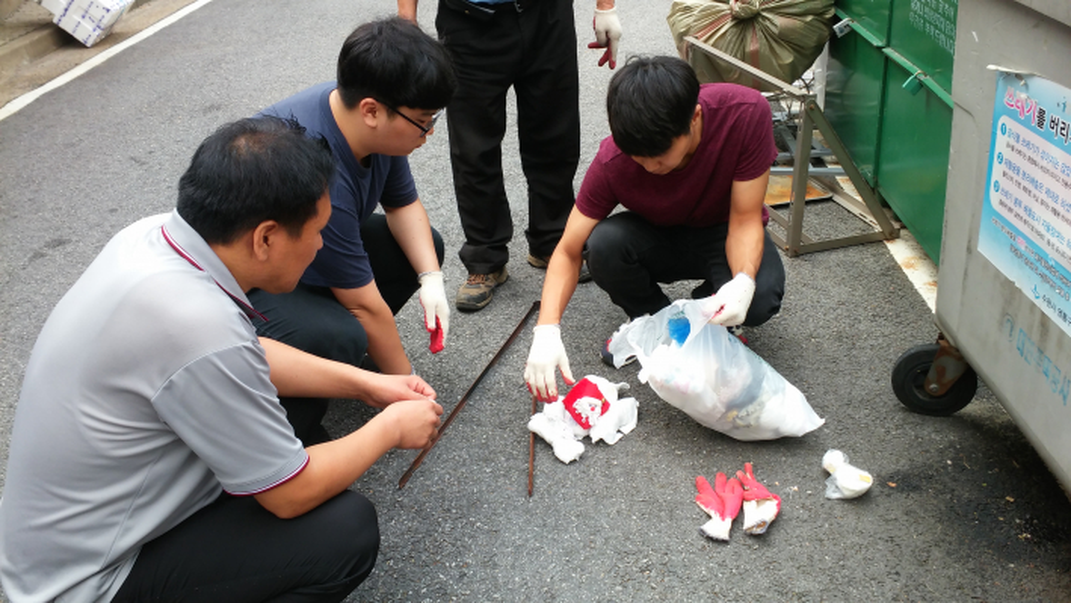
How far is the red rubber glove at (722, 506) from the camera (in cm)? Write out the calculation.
Opposite edges: (719, 472), (719, 540)
Real size ≈ 16.9 cm
Apparent size = 540 − 472 = 68 px
Focal length ≈ 890 px
Distance from the camera = focal length × real size ÷ apparent size = 890 × 16.9 ÷ 68 = 221.2 cm
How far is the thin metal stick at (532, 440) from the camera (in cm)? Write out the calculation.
Opposite edges: (534, 396), (530, 497)
Real size ≈ 27.7 cm
Apparent size = √((534 − 530)² + (497 − 396)²) = 101 px
Distance from the camera = focal length × real size ÷ apparent size = 890 × 27.7 ÷ 101 = 244.1 cm
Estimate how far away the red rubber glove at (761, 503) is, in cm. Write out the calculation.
Opposite edges: (750, 462), (758, 534)
Real size ≈ 17.5 cm
Apparent size = √((758 − 750)² + (534 − 462)²) = 72 px
Distance from the camera = focal length × real size ÷ apparent size = 890 × 17.5 ÷ 72 = 216.3 cm
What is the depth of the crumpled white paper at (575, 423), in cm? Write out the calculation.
Opposite edges: (545, 442), (629, 385)
Real size ≈ 28.5 cm
Apparent size = √((629 − 545)² + (442 − 385)²) = 102 px
Distance from the camera = focal length × real size ÷ apparent size = 890 × 28.5 ÷ 102 = 248.7 cm
